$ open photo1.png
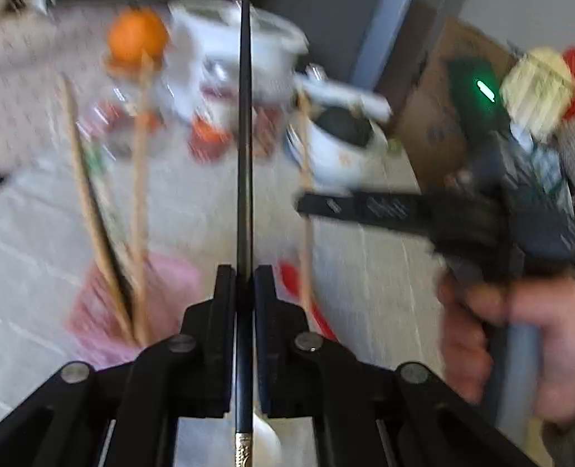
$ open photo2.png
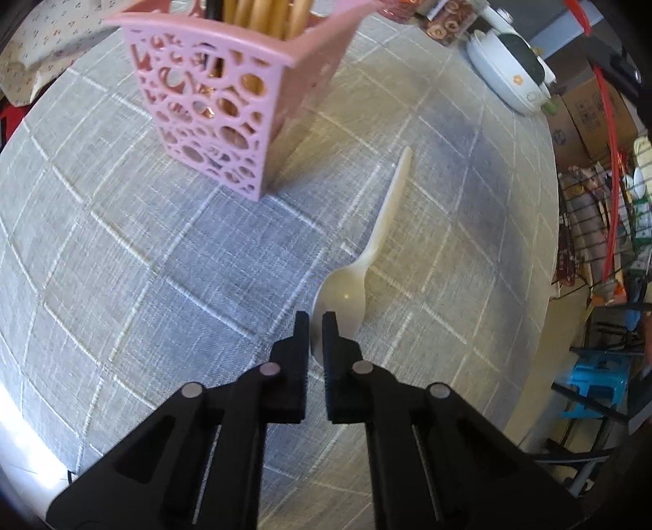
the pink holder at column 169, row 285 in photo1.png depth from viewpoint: 23.7 cm.
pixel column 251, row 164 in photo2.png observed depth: 9.8 cm.
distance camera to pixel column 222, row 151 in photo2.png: 9.7 cm.
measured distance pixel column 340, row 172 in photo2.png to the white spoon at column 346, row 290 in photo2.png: 7.3 cm.
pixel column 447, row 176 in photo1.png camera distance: 121.5 cm.
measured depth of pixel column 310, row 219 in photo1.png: 47.1 cm.
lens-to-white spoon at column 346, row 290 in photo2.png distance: 13.8 cm.
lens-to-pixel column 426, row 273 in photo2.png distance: 15.8 cm.
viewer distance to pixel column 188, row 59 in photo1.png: 45.0 cm.
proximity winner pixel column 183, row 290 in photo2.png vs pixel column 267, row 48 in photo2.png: Pixel column 267, row 48 in photo2.png.
